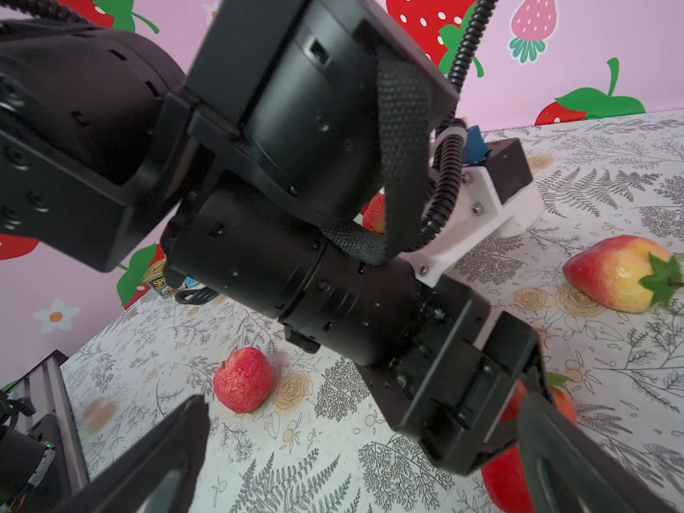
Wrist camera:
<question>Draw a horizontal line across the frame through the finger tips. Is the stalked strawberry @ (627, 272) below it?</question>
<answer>No.</answer>
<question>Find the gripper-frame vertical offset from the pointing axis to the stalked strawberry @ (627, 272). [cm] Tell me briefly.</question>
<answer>You'd move 4.2 centimetres down.</answer>
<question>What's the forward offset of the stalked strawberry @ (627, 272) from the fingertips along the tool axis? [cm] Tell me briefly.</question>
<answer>13.0 centimetres more.</answer>
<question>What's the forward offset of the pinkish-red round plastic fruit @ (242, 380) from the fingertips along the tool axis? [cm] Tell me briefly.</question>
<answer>15.2 centimetres more.</answer>
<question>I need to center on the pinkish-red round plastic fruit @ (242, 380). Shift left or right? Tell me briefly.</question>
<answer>Left, as far as I can tell.</answer>
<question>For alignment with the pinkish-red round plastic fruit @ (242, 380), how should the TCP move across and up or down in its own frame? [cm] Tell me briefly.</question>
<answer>You'd move 11.5 centimetres left and 17.0 centimetres down.</answer>
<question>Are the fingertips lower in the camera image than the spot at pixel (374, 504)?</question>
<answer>No.</answer>
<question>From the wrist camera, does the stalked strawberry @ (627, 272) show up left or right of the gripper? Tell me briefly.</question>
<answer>Right, that's it.</answer>
